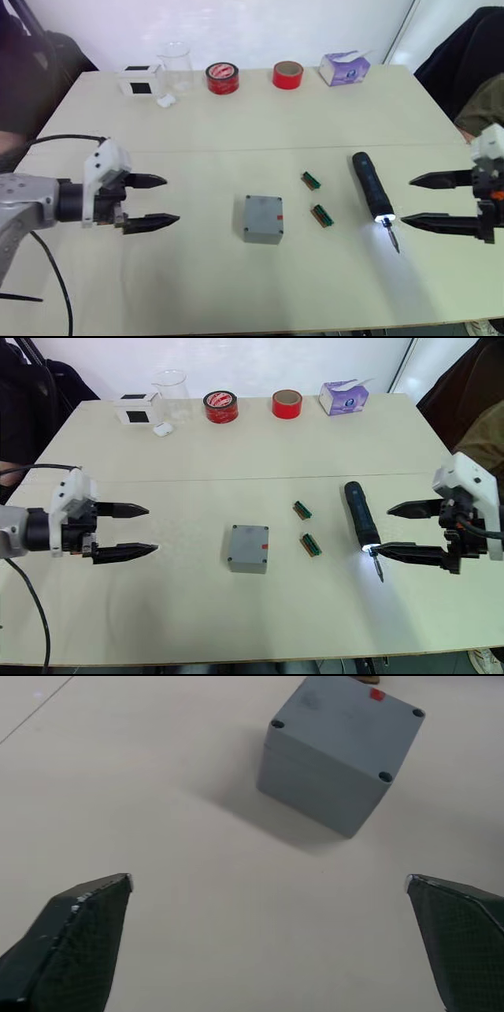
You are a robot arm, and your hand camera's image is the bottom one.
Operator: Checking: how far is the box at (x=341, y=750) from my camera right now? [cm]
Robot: 22.1 centimeters
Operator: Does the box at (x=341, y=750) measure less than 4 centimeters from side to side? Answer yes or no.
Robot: No
